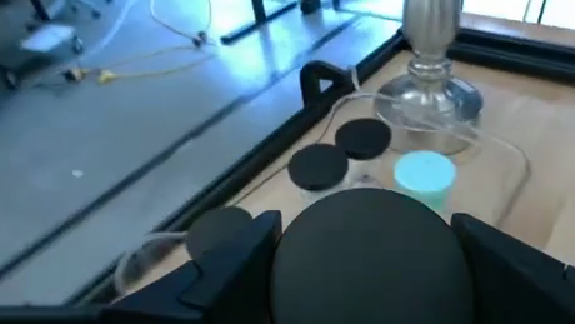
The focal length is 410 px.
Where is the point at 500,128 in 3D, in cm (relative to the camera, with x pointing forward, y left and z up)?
(45.5, -25.2, 4.0)

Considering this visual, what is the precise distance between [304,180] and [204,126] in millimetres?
1857

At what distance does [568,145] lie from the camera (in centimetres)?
41.5

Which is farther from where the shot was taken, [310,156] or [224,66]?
[224,66]

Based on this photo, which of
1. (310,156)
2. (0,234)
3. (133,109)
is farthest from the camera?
(133,109)

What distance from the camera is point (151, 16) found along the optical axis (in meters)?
3.405

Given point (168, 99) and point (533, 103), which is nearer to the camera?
point (533, 103)

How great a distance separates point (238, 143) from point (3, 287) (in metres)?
1.029

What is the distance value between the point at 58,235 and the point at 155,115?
81.5 centimetres

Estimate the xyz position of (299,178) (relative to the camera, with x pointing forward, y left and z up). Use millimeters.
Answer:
(297, -9, -12)

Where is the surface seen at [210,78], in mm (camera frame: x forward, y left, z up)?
(2476, 454, 502)

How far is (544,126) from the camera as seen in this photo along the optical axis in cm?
44.4

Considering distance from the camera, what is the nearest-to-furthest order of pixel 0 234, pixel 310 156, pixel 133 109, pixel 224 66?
pixel 310 156 < pixel 0 234 < pixel 133 109 < pixel 224 66

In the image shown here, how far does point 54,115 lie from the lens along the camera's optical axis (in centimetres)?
240.9

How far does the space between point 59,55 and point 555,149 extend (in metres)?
3.368

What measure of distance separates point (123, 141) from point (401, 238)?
2.185 m

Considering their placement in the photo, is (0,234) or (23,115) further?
(23,115)

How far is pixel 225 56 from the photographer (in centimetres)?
267.2

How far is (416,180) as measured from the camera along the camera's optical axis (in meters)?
0.278

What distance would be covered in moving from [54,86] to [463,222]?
304.5 cm

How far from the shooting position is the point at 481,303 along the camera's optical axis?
83 millimetres

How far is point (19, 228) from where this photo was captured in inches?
68.63

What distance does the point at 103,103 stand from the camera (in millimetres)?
2429
